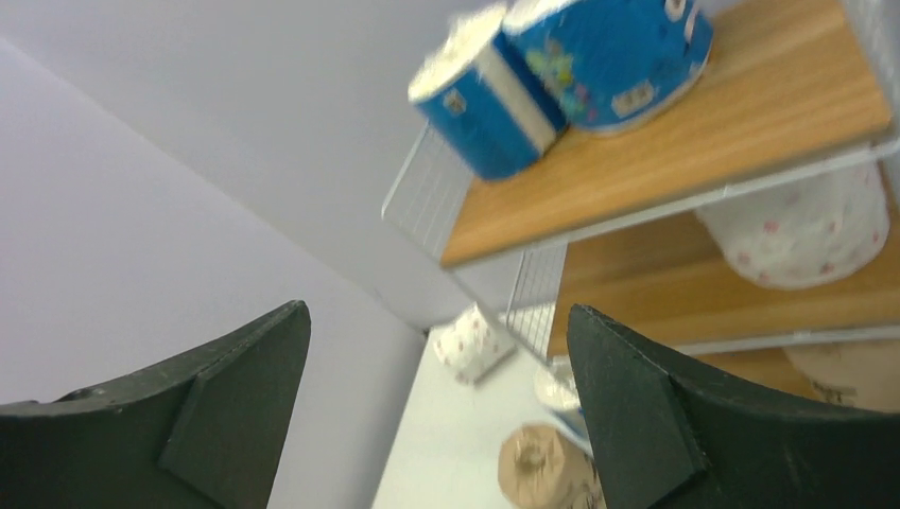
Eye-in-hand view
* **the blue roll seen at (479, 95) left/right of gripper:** right
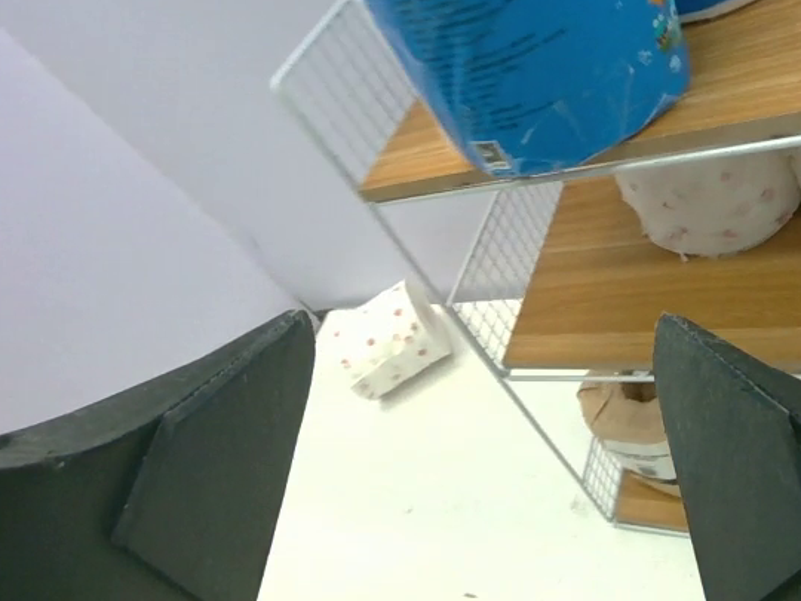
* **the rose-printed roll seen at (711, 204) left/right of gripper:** right
